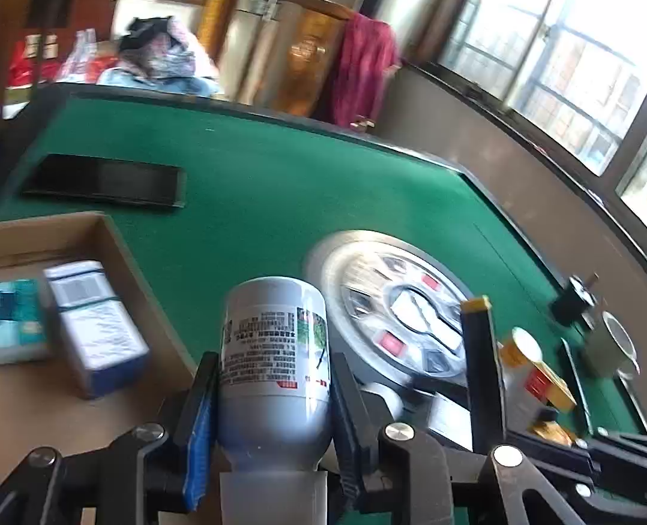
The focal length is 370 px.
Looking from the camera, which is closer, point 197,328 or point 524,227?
point 197,328

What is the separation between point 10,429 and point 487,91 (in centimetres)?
196.8

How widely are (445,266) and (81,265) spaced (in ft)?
1.28

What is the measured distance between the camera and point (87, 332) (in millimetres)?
160

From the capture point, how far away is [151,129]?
424 mm

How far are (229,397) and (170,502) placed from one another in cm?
3.8

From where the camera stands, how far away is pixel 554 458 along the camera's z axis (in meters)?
0.12

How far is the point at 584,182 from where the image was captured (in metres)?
1.15

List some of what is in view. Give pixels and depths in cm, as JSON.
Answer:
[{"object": "phone", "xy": [104, 181], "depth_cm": 30.0}, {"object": "white pill bottle", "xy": [275, 370], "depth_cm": 9.8}, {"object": "green worktop", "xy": [278, 184], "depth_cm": 42.9}]

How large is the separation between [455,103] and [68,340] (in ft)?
6.10

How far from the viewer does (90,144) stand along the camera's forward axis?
1.146ft

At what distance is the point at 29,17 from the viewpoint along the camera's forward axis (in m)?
1.17

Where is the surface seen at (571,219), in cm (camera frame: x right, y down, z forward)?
(94.2, -16.1, 115.9)

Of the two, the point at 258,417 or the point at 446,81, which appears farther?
the point at 446,81

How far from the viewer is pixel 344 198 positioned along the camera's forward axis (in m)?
0.47

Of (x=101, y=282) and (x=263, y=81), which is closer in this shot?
(x=101, y=282)

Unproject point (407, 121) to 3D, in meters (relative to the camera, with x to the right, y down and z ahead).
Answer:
(0.476, -0.766, 1.901)

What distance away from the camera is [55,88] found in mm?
414
